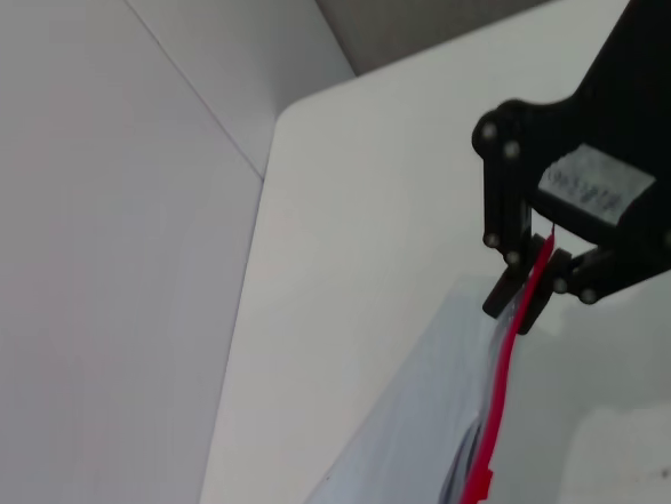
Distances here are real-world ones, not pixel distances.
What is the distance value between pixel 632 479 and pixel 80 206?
36.3 centimetres

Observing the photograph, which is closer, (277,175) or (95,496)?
(95,496)

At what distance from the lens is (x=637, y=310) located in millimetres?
420

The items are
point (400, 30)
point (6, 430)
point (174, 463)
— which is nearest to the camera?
point (6, 430)

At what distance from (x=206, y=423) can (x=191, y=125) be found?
248mm

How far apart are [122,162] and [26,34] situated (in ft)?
0.337

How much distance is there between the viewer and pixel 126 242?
486mm

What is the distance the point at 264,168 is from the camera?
0.696 meters

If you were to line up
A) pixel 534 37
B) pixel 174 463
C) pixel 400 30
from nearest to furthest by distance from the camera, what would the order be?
pixel 174 463
pixel 534 37
pixel 400 30

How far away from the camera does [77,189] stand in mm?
456

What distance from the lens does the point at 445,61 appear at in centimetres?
66.3

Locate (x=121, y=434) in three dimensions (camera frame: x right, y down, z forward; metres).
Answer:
(-0.135, 0.116, 0.444)

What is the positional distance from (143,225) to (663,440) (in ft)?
1.180

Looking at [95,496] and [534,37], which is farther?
[534,37]

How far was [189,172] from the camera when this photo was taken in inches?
22.64

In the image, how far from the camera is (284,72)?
78.6 centimetres

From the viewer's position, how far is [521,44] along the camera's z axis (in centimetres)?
61.7

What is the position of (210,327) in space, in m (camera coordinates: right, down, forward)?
(-0.099, 0.060, 0.553)

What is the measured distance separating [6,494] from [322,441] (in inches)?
7.71

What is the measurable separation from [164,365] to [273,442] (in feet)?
0.312

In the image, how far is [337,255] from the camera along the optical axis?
577 millimetres

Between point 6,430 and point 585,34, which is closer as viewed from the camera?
point 6,430

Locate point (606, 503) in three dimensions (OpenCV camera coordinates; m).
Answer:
(0.139, 0.130, 0.363)
